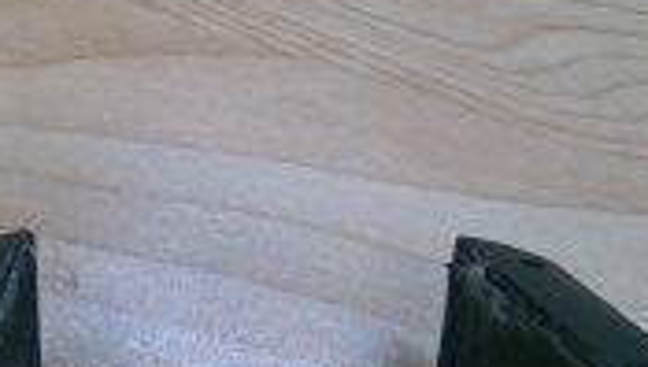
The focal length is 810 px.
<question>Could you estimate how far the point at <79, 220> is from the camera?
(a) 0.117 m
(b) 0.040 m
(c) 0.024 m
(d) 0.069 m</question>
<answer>a</answer>
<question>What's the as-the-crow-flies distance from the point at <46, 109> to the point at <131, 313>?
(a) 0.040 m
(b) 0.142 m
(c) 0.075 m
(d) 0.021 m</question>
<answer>a</answer>
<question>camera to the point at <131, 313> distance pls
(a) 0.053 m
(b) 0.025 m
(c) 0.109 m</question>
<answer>c</answer>
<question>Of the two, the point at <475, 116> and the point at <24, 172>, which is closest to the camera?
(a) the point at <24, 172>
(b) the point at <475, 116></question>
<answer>a</answer>
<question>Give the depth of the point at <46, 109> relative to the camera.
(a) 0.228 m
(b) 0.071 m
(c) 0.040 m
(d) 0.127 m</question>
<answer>d</answer>
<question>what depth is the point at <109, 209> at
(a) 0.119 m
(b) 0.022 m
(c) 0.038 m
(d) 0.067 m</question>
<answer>a</answer>
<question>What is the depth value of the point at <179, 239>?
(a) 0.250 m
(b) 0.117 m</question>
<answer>b</answer>
